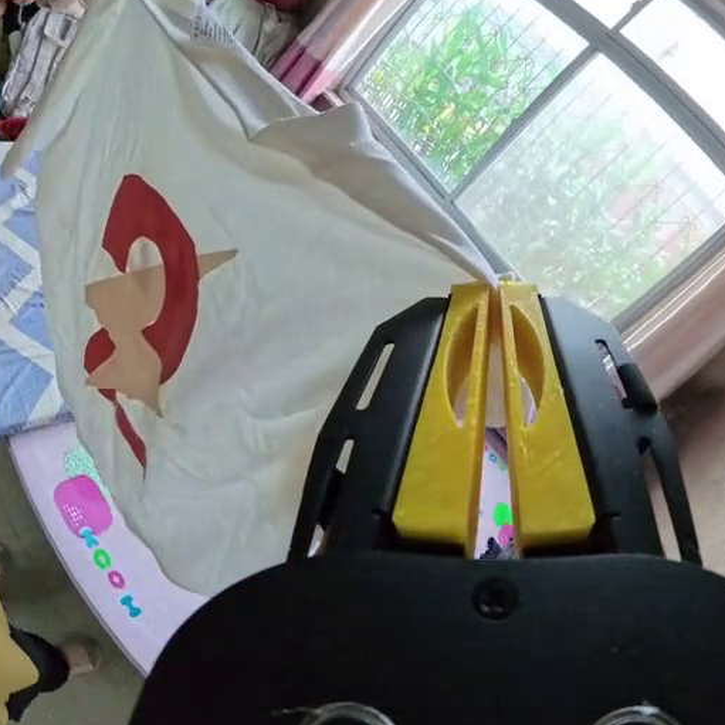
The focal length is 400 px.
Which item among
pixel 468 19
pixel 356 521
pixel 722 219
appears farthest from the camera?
pixel 468 19

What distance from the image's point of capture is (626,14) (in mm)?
1100

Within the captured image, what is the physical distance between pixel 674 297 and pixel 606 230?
1.561ft

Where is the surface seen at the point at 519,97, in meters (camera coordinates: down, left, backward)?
(-1.362, -0.741, -1.630)

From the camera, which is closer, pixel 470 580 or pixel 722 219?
pixel 470 580

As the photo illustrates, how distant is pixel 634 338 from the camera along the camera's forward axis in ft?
4.63

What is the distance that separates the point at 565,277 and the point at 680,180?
2.522ft

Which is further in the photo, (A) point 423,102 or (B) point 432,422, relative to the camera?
(A) point 423,102

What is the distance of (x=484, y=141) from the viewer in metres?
1.84

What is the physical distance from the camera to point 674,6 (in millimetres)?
926

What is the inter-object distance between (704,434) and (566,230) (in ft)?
3.95

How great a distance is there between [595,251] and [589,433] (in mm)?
2007

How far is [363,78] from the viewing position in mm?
2214

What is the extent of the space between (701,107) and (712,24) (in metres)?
0.44

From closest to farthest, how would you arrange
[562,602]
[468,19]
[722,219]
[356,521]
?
[562,602] < [356,521] < [722,219] < [468,19]

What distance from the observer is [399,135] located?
85.79 inches

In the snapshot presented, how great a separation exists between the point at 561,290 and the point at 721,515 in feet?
4.19

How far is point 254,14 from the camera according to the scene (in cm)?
182.1

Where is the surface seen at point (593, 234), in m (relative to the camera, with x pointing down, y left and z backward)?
(-0.613, -1.111, -1.640)

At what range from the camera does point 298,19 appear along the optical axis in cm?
203.7

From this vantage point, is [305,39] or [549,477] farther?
[305,39]

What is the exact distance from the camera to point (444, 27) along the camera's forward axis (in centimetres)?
174.5

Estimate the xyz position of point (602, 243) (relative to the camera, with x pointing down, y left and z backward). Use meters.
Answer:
(-0.567, -1.150, -1.627)
